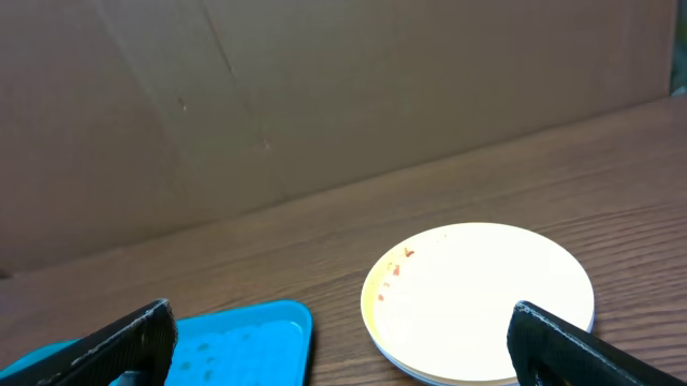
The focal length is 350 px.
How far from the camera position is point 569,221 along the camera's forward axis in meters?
0.369

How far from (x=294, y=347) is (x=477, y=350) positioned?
166mm

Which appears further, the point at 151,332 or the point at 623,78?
the point at 623,78

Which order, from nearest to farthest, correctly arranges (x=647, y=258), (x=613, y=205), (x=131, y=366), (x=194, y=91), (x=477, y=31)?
(x=131, y=366)
(x=647, y=258)
(x=613, y=205)
(x=477, y=31)
(x=194, y=91)

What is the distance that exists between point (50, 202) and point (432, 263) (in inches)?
29.21

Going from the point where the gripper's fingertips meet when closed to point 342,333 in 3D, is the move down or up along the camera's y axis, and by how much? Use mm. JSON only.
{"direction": "down", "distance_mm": 101}

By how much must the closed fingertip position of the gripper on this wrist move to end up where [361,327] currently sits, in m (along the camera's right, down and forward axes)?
(0.020, 0.095, 0.238)

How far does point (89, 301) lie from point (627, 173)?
0.785 metres

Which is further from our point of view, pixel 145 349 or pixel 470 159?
pixel 470 159

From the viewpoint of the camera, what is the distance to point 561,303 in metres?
0.259

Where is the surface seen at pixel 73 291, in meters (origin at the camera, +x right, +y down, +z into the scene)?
(-0.473, 0.176, 0.611)

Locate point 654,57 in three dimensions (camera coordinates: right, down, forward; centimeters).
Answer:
(47.4, -20.3, 52.1)

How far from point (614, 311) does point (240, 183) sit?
55.8 cm

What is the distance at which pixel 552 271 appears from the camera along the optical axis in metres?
0.289

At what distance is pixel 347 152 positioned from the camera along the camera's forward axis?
0.609 metres

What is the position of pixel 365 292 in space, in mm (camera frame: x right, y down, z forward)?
(24, 95, 328)

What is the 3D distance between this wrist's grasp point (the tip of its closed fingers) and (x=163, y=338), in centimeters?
4.6

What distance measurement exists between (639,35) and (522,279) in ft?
1.518

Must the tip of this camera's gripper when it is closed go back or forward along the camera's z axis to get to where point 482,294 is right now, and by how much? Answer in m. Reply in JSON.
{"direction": "forward", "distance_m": 0.213}

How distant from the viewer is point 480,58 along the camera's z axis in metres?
0.529

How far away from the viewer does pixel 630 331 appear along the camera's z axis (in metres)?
0.248

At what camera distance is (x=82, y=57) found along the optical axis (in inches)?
21.28

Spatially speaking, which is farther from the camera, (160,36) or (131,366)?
(160,36)

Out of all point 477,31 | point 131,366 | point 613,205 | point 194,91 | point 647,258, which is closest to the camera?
point 131,366

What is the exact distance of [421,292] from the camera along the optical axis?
331 millimetres

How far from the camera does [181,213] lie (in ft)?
2.235

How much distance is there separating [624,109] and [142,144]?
0.813m
